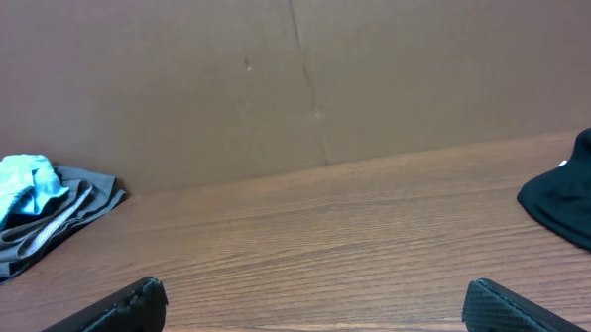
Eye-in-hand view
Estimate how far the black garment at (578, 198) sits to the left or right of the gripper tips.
302 mm to the right.
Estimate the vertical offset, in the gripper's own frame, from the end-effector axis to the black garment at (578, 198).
103 mm down.
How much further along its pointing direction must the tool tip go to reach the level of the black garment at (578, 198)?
253 mm.
